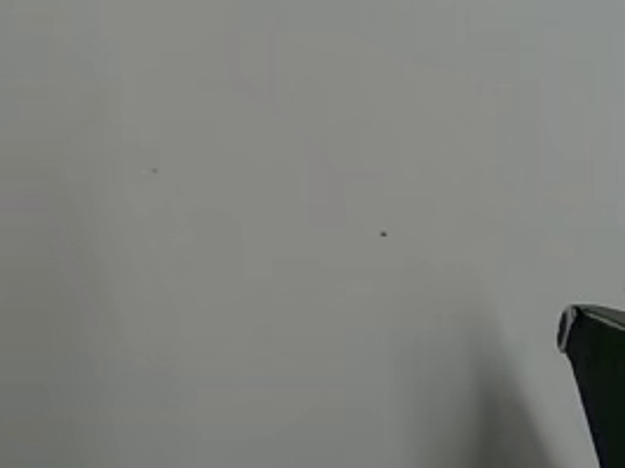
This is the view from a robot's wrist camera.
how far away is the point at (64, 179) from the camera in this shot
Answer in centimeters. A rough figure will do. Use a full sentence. In camera coordinates, the point at (64, 179) has a depth of 12 cm.
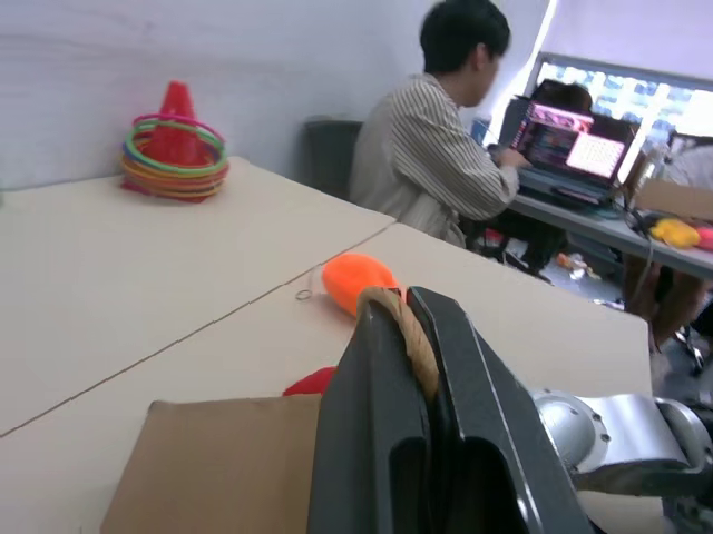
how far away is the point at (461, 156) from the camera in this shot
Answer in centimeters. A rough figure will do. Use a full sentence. In camera coordinates, the point at (461, 156) has a depth of 100 cm.
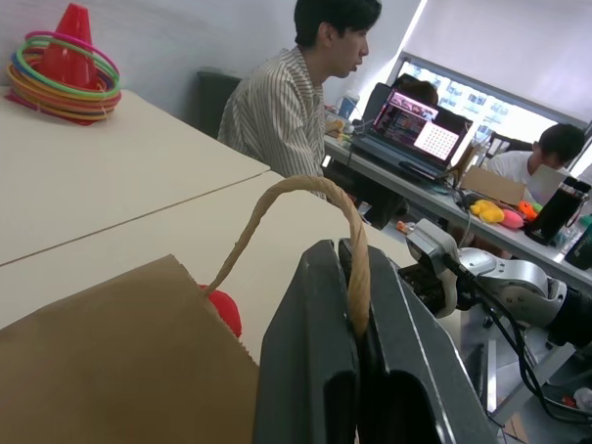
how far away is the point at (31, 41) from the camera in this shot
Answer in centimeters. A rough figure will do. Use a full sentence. In camera coordinates, the point at (31, 41) has a depth of 63 cm.
